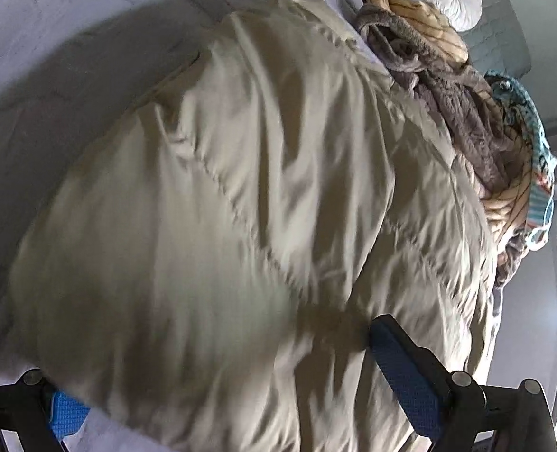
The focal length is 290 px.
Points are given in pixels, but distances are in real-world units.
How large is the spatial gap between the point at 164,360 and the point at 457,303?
0.503ft

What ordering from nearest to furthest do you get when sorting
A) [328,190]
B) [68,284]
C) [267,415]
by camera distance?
[68,284] < [267,415] < [328,190]

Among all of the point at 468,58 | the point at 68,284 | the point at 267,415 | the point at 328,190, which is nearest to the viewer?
the point at 68,284

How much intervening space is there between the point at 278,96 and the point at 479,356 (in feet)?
0.651

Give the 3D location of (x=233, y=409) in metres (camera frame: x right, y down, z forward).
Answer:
(-0.011, 0.052, 0.070)

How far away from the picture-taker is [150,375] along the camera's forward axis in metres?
0.061

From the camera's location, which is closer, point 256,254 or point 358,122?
point 256,254

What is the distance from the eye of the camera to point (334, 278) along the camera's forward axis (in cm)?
10.8

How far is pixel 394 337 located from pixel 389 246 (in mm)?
43

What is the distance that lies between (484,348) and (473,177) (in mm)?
368

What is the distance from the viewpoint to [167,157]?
0.241ft

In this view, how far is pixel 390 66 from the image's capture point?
33.2cm

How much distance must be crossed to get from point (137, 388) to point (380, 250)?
104 millimetres

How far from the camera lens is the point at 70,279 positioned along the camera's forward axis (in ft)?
0.183

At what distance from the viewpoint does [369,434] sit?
0.323 ft

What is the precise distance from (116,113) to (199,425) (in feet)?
0.373

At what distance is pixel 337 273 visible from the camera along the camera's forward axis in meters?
0.109

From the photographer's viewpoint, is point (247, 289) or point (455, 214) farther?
point (455, 214)

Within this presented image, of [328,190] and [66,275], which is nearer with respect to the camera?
[66,275]

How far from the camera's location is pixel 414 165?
0.431 ft

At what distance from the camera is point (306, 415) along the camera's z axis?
8.8 cm

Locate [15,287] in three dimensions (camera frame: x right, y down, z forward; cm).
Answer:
(-6.5, 1.6, 5.0)

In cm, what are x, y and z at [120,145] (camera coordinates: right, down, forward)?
(-4.2, -2.2, 6.8)
